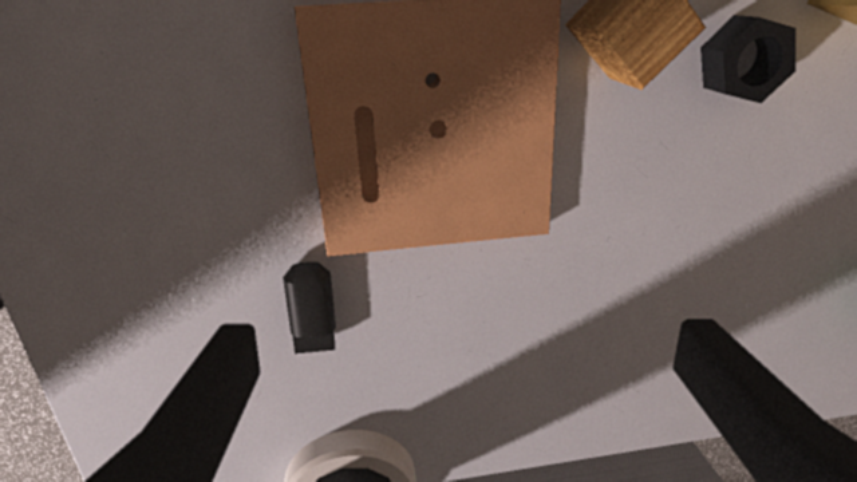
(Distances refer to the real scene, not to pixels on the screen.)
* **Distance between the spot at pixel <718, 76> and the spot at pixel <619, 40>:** 75 millimeters
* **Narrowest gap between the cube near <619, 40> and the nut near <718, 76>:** 26 millimeters
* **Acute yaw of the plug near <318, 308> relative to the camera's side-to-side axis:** 89°
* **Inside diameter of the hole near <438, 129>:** 9 millimeters
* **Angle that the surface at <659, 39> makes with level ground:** 0°
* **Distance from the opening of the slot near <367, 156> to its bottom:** 9 millimeters
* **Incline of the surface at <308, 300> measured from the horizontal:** 0°
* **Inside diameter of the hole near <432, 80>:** 7 millimeters
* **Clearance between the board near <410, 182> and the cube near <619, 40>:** 7 millimeters
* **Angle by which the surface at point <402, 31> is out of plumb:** 90°
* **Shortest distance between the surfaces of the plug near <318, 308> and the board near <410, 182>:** 8 millimeters
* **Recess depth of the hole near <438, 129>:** 5 millimeters
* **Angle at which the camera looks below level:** 64°
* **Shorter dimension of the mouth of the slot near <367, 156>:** 9 millimeters
